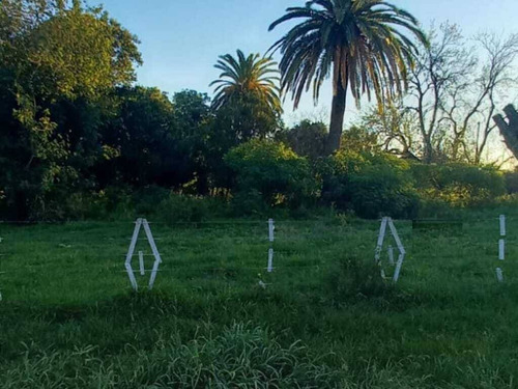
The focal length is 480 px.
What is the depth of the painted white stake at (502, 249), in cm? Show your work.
Edge pixels: (501, 238), (501, 260)
Physical size ≈ 32.9 cm
Size in the image = 260 - 238 = 22 px
Distance from the camera = focal length * physical size / size in the image = 480 * 32.9 / 22 = 717.8 cm
